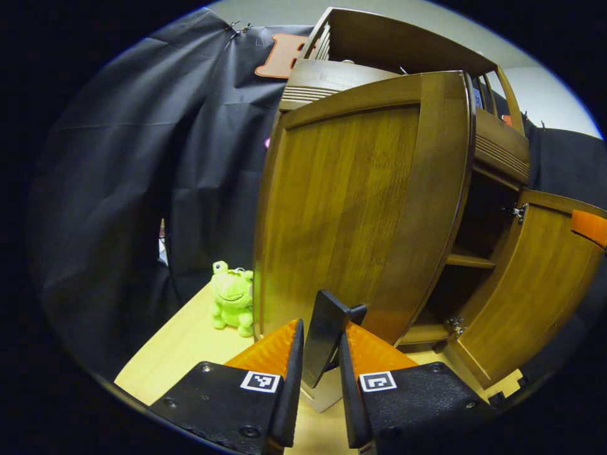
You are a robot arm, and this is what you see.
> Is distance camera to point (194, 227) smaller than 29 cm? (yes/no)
no
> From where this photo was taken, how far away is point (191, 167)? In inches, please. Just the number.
21.2
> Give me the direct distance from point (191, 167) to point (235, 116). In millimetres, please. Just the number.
239
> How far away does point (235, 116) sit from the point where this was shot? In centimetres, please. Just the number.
55.8
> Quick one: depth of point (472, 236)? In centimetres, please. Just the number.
41.1
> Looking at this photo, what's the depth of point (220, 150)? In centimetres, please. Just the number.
57.6
